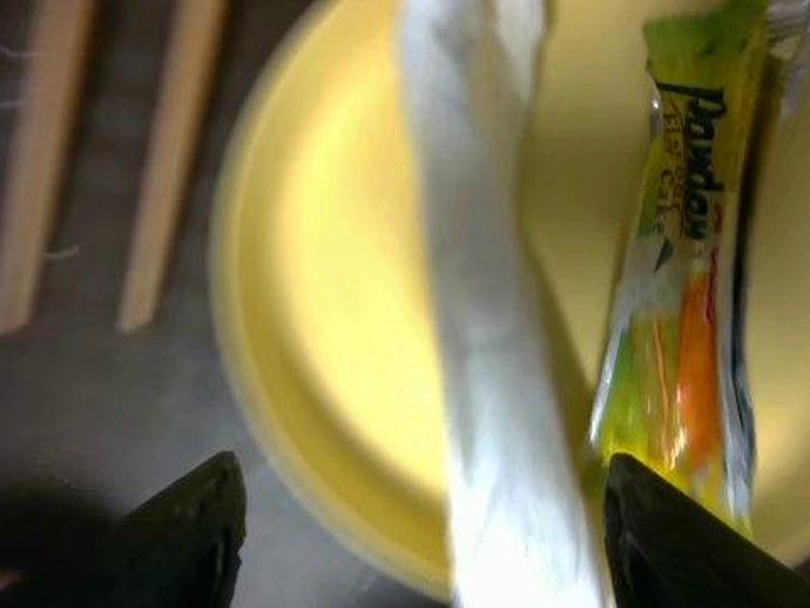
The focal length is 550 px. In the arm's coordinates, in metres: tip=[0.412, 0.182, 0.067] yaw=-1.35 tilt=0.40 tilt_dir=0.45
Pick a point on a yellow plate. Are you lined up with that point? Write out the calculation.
Yellow plate: at (318, 264)
Going straight down, the gripper lands at: (439, 410)
Offset right in the picture ≈ -0.036 m
Offset up in the picture ≈ 0.043 m
Picture right, in the arm's axes = (cos(yaw), sin(yaw)) = (cos(-1.35), sin(-1.35)) = (0.219, -0.976)
Picture up, in the arm's axes = (-sin(yaw), cos(yaw)) = (0.976, 0.219)
Move = offset right × picture right + offset up × picture up = -0.036 × (0.219, -0.976) + 0.043 × (0.976, 0.219) = (0.034, 0.045) m
Goal = tip + move = (0.412, 0.182) + (0.034, 0.045) = (0.446, 0.227) m
Distance to move = √(0.034² + 0.045²) = 0.056 m
Lined up (within 0.02 m)? 0.056 ≥ 0.02, so no
